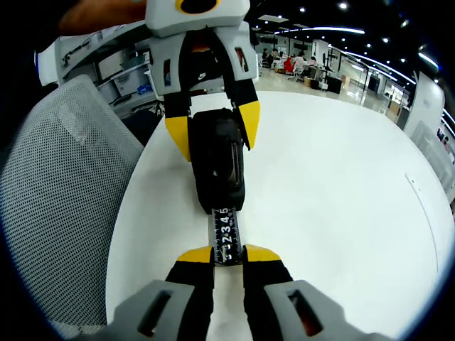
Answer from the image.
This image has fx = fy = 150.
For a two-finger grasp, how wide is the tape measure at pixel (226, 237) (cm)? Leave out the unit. 2.2
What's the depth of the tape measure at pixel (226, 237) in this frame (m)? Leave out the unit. 0.120
